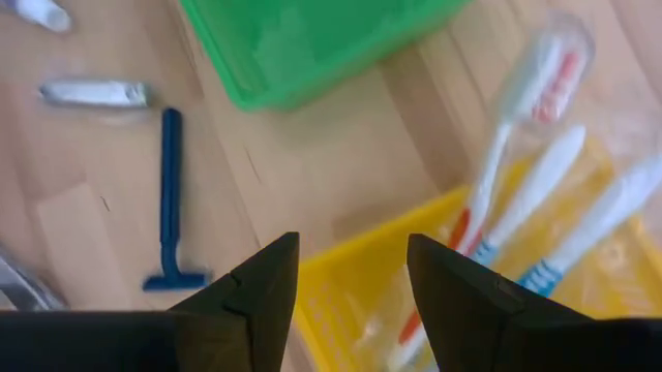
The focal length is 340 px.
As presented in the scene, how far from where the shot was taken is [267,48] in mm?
215

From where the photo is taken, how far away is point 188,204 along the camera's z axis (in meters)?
0.214

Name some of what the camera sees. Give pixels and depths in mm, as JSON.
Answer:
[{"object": "yellow tray", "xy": [362, 301], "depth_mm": 189}]

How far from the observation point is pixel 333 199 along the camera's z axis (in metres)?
0.208

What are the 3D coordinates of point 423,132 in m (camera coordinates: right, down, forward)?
(0.058, -0.034, 0.207)

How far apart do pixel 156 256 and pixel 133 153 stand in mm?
69

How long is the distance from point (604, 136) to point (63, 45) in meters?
0.354

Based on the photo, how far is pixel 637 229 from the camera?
194 millimetres

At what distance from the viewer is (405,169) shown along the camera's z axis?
206 millimetres

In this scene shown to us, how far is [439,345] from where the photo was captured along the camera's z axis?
8.4 cm

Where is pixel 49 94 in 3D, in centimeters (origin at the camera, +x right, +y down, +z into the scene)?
(-18.4, -6.2, 21.9)

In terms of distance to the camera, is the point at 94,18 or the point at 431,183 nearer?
the point at 431,183

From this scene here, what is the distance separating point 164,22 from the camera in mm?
223

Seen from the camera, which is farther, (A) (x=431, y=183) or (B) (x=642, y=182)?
(A) (x=431, y=183)

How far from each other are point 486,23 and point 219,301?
22.6cm

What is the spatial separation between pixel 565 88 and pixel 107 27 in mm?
271

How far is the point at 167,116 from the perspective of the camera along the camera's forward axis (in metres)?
0.211

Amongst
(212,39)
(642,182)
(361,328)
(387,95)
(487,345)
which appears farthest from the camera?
(387,95)
